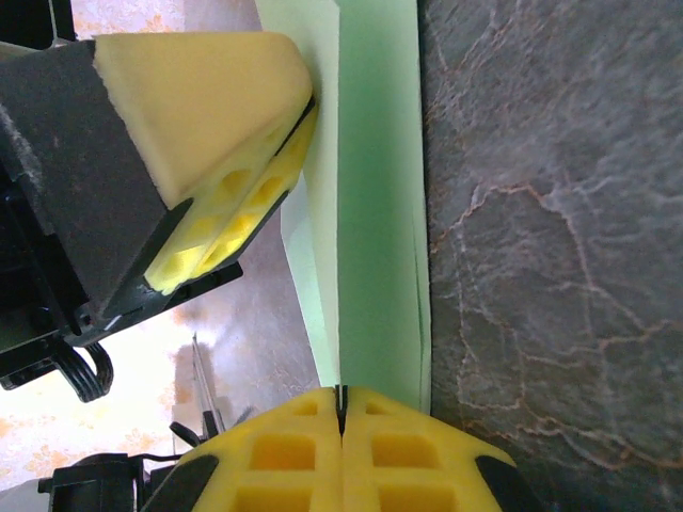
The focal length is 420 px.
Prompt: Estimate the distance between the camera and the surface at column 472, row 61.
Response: Roughly 7.1cm from the viewpoint.

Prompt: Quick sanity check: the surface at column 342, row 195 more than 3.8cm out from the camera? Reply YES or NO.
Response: YES

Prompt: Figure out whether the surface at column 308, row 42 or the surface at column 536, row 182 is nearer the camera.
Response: I'd say the surface at column 536, row 182.

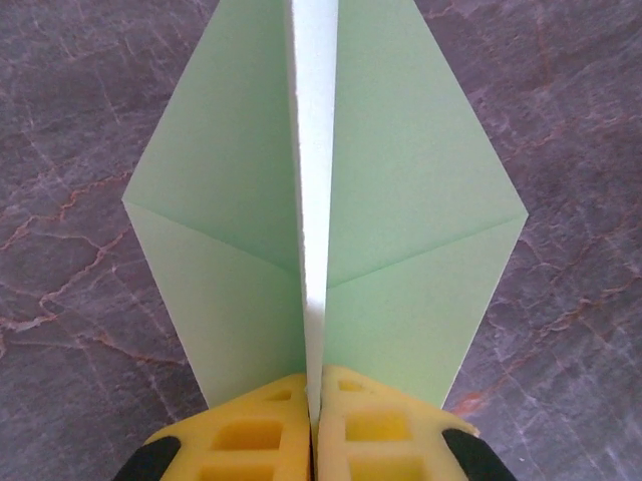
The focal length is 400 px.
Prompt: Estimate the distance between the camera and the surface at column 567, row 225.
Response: Roughly 13.6cm from the viewpoint.

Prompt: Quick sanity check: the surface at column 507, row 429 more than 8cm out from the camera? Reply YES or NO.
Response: YES

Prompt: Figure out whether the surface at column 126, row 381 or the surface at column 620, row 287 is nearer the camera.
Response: I'd say the surface at column 126, row 381.

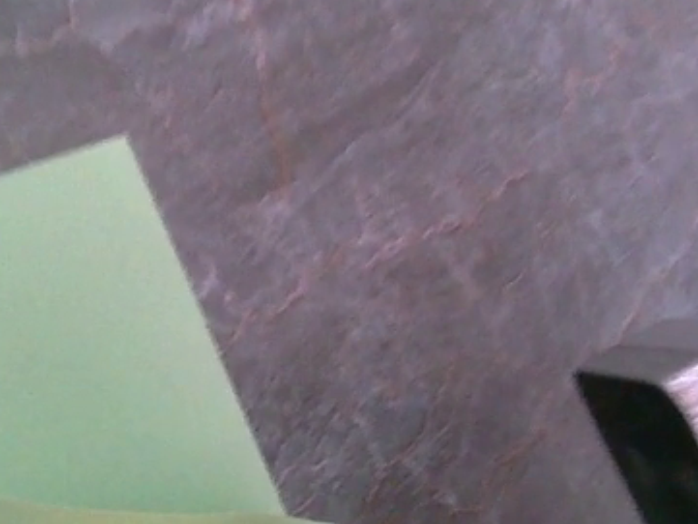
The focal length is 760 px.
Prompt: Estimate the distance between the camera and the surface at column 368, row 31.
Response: Roughly 15.9cm from the viewpoint.

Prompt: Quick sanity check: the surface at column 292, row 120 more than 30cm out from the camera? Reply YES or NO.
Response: NO

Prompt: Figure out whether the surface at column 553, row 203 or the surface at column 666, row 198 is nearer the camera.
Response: I'd say the surface at column 553, row 203.

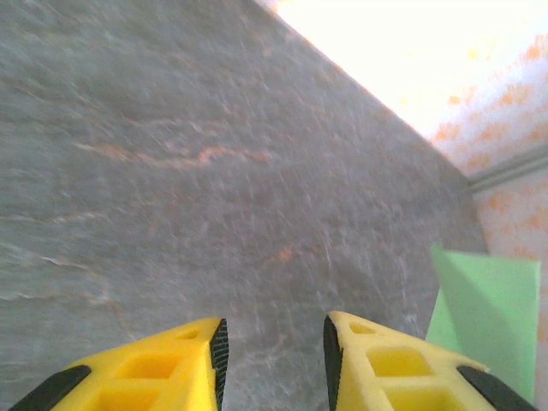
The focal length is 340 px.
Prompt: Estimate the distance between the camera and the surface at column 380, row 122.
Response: Roughly 56.4cm from the viewpoint.

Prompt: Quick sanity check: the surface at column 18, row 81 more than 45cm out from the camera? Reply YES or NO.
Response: NO

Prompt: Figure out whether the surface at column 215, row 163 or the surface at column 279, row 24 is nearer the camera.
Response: I'd say the surface at column 215, row 163.

